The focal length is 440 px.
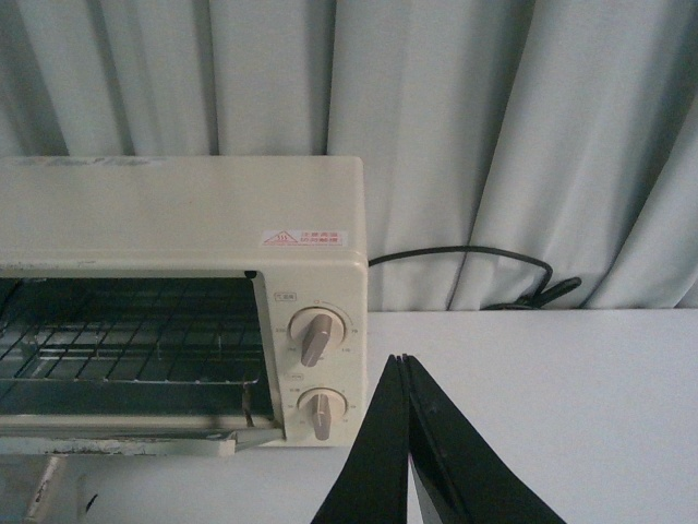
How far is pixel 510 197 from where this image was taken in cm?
44.0

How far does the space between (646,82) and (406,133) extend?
22.1 centimetres

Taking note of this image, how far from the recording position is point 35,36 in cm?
36.1

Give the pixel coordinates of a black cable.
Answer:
[467,249]

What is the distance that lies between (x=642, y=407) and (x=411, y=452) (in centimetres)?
44.9

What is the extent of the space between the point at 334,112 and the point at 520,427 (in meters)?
0.34

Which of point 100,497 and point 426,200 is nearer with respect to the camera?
point 100,497

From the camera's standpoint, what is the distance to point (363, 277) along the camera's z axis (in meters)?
0.26

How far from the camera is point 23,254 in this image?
0.860 feet

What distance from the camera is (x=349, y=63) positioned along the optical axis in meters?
0.37

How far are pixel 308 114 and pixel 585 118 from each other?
256 mm

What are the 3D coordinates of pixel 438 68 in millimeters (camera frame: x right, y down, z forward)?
(78, -175, 379)

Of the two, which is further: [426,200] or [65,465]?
[426,200]

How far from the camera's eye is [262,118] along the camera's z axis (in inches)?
16.04

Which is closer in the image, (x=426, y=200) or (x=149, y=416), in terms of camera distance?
(x=149, y=416)

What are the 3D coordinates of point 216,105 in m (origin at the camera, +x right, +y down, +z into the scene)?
(-0.123, -0.150, 0.399)

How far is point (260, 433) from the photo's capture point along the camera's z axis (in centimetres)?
33.9

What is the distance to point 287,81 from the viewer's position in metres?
0.39
